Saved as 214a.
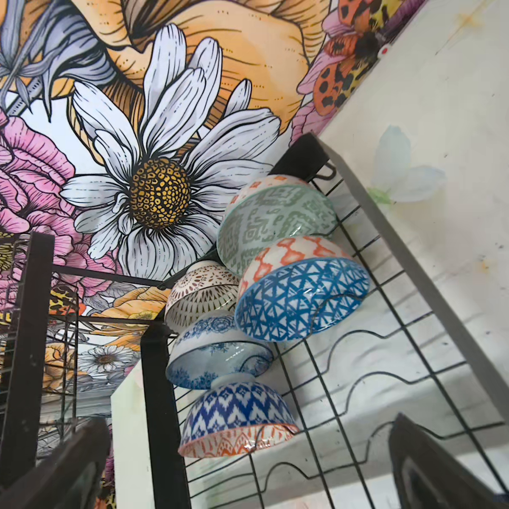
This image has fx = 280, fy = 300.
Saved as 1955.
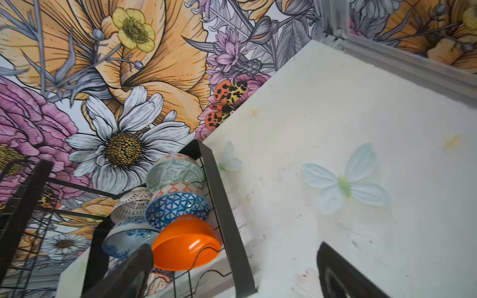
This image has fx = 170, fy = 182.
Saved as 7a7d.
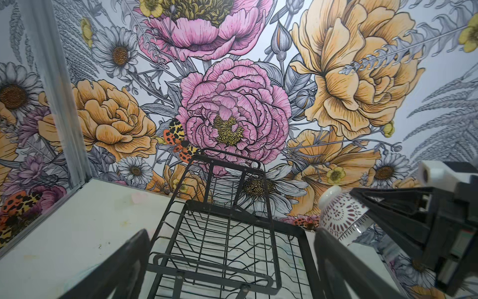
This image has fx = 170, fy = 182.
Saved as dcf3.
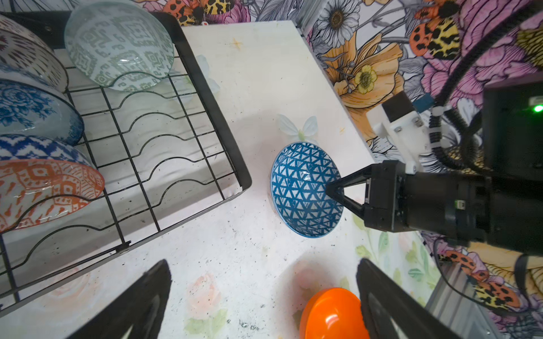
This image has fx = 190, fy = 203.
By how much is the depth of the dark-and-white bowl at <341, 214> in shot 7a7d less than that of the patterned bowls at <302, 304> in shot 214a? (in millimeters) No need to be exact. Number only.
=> 59
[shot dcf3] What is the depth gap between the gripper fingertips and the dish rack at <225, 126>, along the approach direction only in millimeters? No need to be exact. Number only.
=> 205
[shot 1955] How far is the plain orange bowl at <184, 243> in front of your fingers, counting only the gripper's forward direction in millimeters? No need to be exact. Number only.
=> 136
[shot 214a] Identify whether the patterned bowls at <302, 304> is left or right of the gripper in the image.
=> right
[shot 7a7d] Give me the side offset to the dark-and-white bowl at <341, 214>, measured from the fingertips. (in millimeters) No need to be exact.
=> 149 right
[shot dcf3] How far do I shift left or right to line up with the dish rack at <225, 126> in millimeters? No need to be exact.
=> 53 left
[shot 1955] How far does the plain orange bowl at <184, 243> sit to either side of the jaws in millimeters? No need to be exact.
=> 83 left
